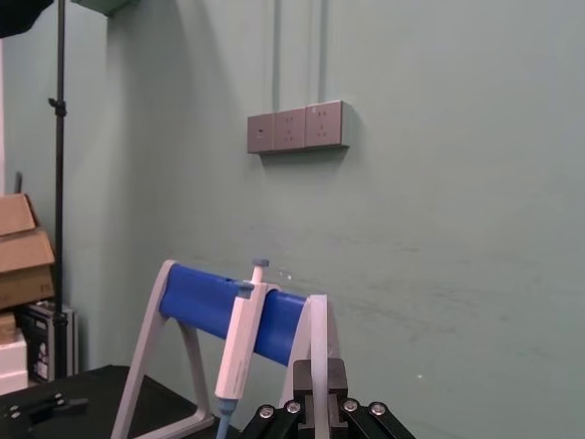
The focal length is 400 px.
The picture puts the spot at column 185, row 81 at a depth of 45 inches.
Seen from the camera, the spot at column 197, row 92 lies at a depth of 44 inches.
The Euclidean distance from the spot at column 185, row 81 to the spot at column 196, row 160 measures 9 inches.
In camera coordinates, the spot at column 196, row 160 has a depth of 44 inches.
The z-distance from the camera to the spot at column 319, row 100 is 33 inches.
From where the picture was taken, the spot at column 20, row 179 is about 81 inches away.
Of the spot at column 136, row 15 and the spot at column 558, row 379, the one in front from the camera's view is the spot at column 558, row 379.
